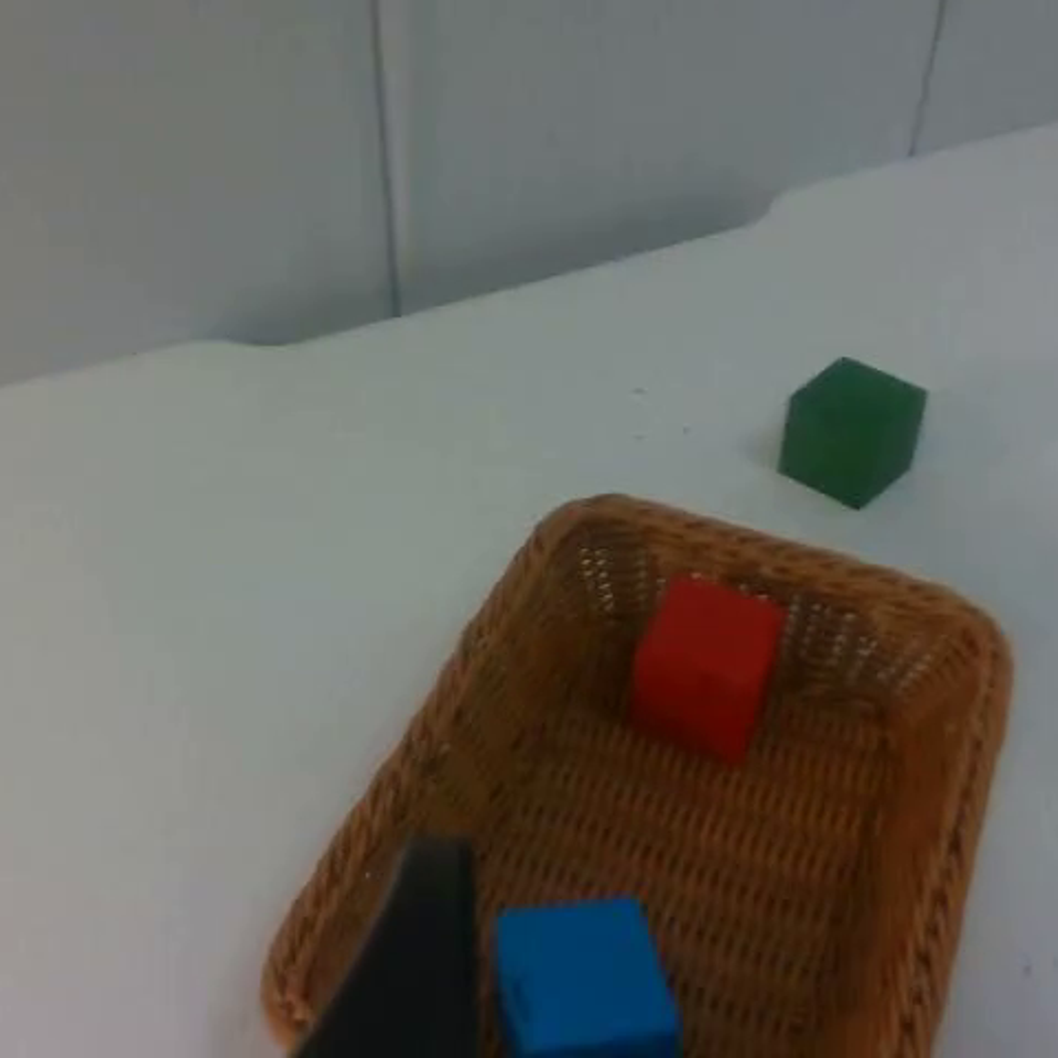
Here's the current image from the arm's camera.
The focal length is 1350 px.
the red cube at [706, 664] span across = 51 mm
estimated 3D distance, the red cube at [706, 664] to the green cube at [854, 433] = 202 mm
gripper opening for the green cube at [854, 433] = 74 mm
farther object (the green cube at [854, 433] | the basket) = The green cube
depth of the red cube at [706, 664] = 528 mm
